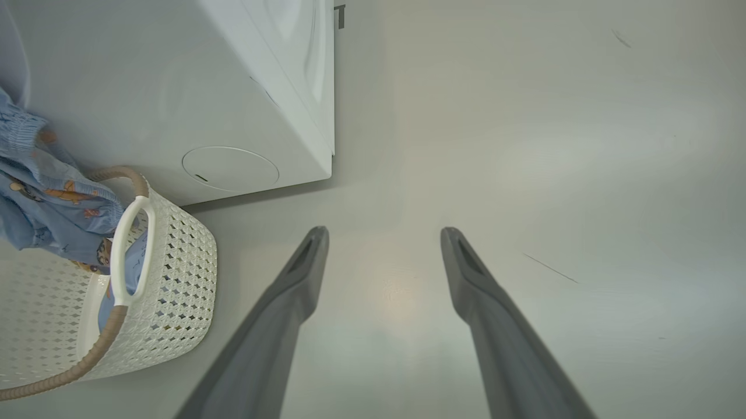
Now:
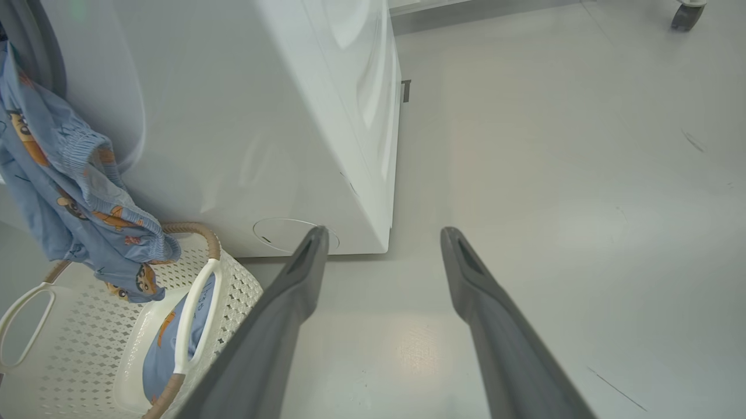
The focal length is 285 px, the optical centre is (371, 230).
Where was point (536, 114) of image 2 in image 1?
[473, 26]
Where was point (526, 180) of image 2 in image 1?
[464, 92]
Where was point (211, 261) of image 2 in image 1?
[138, 198]
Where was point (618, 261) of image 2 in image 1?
[549, 158]
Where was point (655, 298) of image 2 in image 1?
[583, 186]
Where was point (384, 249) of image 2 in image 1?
[328, 174]
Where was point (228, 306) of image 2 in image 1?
[169, 245]
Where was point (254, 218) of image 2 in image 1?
[179, 152]
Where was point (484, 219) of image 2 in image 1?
[425, 135]
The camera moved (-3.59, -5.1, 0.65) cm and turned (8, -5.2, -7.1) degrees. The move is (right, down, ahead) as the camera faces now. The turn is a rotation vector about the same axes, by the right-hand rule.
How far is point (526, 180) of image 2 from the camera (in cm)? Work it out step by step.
Match in image 1: (464, 92)
Lens distortion: small
With the camera's turn undone = (464, 92) rotated by (-8, 5.2, 7.1) degrees = (502, 148)
Parallax in y = 148 - 180 = -32 px
Pixels from centre = 148 - 230 = -82 px
Depth = (focal length · move down - pixels from centre · move ahead) / parallax = (285 · (-5.1) - (-82) · 0.65) / (-32) = (-1453.5 - (-53.3)) / (-32) = -1400.2 / (-32) = 43.8 cm
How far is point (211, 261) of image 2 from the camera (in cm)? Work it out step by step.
Match in image 1: (138, 198)
Lens distortion: small
With the camera's turn undone = (138, 198) rotated by (-8, 5.2, 7.1) degrees = (183, 214)
Parallax in y = 214 - 261 = -47 px
Pixels from centre = 214 - 230 = -16 px
Depth = (focal length · move down - pixels from centre · move ahead) / parallax = (285 · (-5.1) - (-16) · 0.65) / (-47) = (-1453.5 - (-10.4)) / (-47) = -1443.1 / (-47) = 30.7 cm
